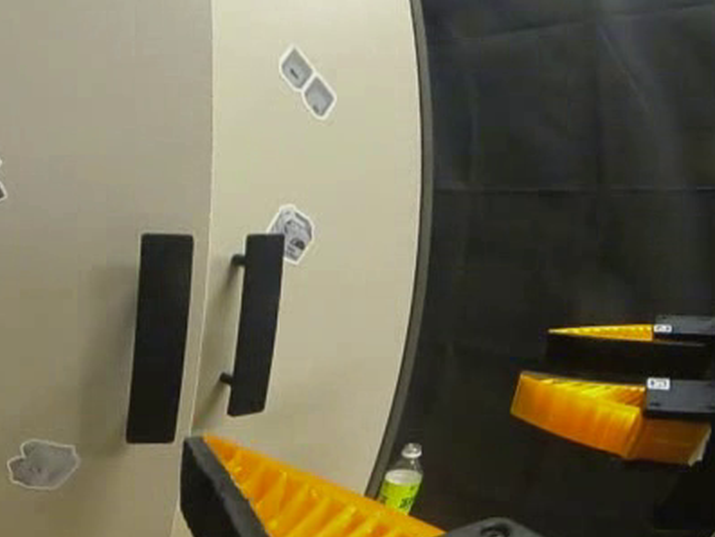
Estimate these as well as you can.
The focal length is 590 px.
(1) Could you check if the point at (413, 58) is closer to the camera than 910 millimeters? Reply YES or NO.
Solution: YES
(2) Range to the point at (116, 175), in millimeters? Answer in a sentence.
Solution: The point at (116, 175) sits 294 millimeters from the camera.
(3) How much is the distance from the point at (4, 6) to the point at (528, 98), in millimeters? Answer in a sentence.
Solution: A straight line from the point at (4, 6) to the point at (528, 98) would be 1103 millimeters long.
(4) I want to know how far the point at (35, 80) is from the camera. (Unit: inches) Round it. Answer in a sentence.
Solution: Measured from the camera, the point at (35, 80) is 10 inches away.
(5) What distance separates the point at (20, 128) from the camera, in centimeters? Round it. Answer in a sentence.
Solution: In camera coordinates, the point at (20, 128) has a depth of 26 centimeters.
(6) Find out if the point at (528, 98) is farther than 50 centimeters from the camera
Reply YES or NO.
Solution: YES
